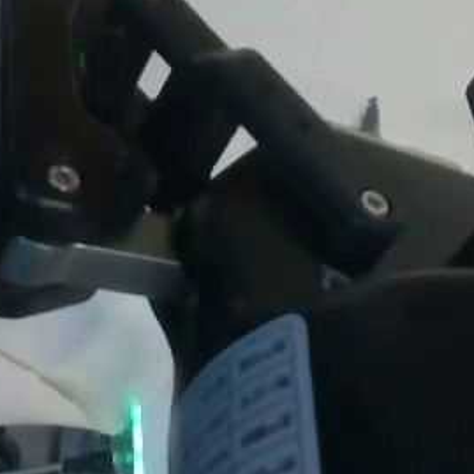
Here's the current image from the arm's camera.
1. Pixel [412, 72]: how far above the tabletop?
0.000 meters
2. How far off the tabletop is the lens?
0.462 meters
